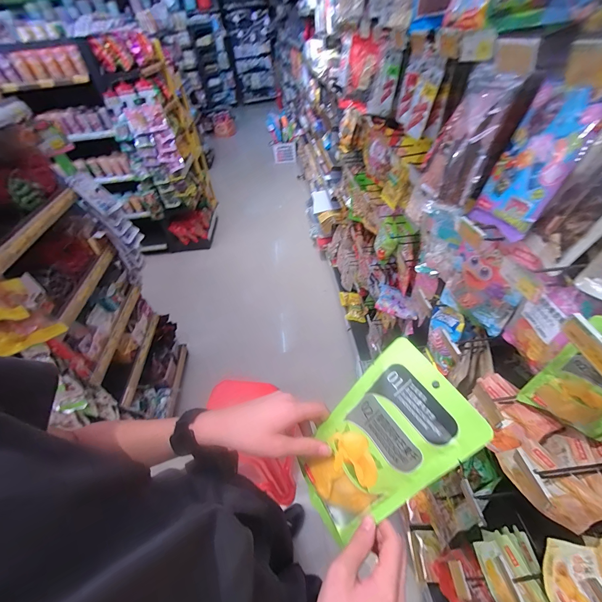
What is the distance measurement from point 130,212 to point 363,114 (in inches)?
83.84

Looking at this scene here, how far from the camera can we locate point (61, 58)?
1733mm

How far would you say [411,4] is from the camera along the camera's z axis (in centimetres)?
75.0

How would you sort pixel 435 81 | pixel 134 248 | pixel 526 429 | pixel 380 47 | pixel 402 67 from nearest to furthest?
1. pixel 526 429
2. pixel 435 81
3. pixel 402 67
4. pixel 380 47
5. pixel 134 248

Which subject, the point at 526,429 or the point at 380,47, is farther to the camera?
the point at 380,47

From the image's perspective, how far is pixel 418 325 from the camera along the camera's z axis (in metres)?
1.093

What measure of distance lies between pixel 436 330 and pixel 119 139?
241.4 cm

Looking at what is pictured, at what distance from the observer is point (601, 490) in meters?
0.528

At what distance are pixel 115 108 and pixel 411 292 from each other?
88.65 inches

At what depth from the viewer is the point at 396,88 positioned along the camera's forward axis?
0.991m

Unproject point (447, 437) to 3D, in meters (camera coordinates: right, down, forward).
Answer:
(0.143, 0.133, 0.279)

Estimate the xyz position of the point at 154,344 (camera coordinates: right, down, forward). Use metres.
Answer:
(-0.816, 0.244, 1.589)

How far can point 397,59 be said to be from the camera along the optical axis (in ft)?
3.166

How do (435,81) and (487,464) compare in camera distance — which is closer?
(435,81)

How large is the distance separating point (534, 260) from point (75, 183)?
58.23 inches

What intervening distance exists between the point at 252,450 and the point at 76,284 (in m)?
1.131

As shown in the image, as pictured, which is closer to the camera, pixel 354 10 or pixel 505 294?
pixel 505 294

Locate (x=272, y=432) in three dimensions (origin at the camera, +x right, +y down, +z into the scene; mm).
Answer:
(-33, 154, 335)

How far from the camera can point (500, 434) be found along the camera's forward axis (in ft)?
2.145

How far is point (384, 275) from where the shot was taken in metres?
1.410

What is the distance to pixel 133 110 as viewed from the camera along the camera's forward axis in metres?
1.950

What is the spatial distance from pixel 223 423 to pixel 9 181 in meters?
1.132

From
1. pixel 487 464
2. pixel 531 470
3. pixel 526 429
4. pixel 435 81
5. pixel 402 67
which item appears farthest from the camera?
pixel 402 67
